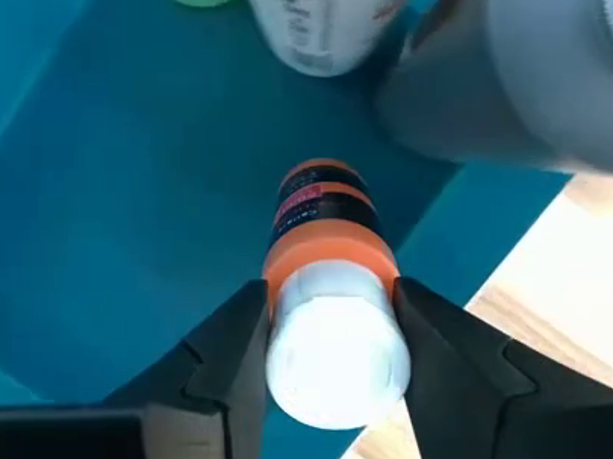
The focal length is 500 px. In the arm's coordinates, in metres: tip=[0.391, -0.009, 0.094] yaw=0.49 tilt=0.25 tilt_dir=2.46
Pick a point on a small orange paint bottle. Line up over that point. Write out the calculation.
Small orange paint bottle: at (338, 361)
Where the gripper would land: (342, 304)
Offset right in the image ≈ -0.001 m
Offset up in the image ≈ -0.005 m
Image right, in the arm's axes = (cos(yaw), sin(yaw)) = (cos(0.49), sin(0.49)) = (0.882, 0.471)
Image up, in the arm's axes = (-sin(yaw), cos(yaw)) = (-0.471, 0.882)
Move = offset right × image right + offset up × image up = -0.001 × (0.882, 0.471) + (-0.005) × (-0.471, 0.882) = (0.001, -0.005) m
New position = tip + move = (0.391, -0.009) + (0.001, -0.005) = (0.392, -0.014) m
Distance to move = √(0.001² + (-0.005)²) = 0.005 m
Already lined up (within 0.02 m)? 0.005 < 0.02, so yes
